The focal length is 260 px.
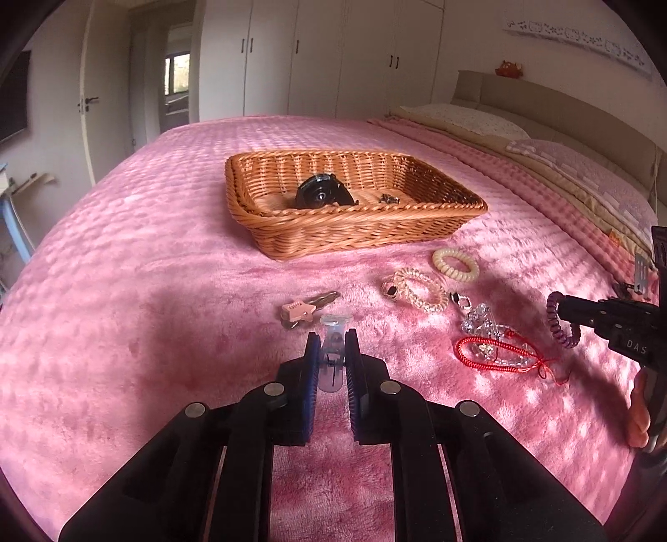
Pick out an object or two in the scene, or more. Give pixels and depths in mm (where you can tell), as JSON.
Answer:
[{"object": "blanket", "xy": [146, 292], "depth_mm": 174}, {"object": "pink clip", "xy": [297, 314], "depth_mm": 173}, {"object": "clear clip", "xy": [332, 359]}]

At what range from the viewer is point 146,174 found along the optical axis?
399mm

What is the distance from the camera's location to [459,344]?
0.17m

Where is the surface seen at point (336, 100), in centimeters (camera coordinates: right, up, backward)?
(2.8, 145.6, -177.5)

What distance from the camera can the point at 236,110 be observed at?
1.57 meters

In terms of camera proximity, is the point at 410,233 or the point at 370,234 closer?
the point at 370,234

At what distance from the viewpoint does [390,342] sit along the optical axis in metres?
0.17

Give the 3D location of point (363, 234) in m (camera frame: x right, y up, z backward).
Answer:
(0.029, 0.039, -0.244)

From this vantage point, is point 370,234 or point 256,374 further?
point 370,234

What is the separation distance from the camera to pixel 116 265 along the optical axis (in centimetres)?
19.1

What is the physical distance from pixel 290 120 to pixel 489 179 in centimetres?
88.4

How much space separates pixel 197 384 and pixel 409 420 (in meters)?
0.12

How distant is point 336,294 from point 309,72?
6.901 feet

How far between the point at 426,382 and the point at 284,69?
215.7 centimetres

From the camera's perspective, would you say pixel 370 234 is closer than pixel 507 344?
No

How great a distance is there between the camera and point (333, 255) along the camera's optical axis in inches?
9.65

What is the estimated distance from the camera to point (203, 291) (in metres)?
0.19

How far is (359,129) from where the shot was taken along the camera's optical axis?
972 mm
